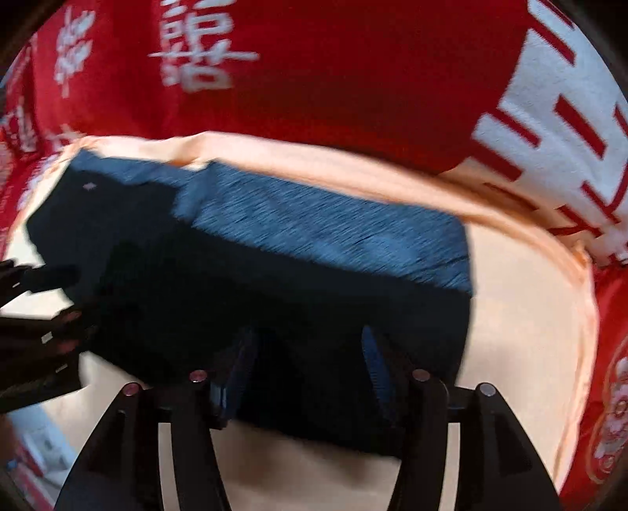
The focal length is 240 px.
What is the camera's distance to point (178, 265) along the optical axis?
16.2 cm

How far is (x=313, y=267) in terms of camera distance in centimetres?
16.0

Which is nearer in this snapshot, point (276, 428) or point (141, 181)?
point (276, 428)

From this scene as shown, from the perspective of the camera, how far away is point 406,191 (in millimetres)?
193

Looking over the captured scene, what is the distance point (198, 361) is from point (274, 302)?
0.214 ft

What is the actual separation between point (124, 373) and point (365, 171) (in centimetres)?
26.4

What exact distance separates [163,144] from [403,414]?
0.339 meters

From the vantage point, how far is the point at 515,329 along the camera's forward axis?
14.6 centimetres

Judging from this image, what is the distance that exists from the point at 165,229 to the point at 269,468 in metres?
0.201

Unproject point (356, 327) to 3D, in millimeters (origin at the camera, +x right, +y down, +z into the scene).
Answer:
(27, 38, 146)

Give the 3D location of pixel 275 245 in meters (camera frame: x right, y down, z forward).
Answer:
(-0.026, -0.015, 0.165)

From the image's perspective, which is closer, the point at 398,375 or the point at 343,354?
the point at 398,375

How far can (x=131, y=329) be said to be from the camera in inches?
5.59

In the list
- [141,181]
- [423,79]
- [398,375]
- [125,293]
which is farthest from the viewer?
[141,181]

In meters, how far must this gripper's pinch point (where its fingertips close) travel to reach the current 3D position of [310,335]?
0.016

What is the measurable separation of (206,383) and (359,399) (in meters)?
0.096

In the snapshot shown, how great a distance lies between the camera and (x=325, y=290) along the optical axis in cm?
15.5

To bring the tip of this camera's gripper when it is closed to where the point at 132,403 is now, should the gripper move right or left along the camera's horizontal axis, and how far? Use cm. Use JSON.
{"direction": "left", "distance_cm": 6.1}

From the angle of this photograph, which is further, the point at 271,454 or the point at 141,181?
the point at 141,181

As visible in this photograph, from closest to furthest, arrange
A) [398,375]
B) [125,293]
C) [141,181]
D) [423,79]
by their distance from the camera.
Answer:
1. [398,375]
2. [423,79]
3. [125,293]
4. [141,181]

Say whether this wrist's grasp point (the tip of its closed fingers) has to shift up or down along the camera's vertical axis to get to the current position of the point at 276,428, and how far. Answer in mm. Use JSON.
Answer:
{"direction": "down", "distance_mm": 66}

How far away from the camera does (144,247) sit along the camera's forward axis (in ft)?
0.558

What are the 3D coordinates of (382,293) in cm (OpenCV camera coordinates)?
(4.6, 1.8, 15.5)

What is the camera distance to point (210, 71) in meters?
0.149

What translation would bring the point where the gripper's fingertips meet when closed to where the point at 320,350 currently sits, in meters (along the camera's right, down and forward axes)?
(0.004, 0.014, 0.011)

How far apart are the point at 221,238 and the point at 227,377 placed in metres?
0.116

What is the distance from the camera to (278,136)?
8.25 inches
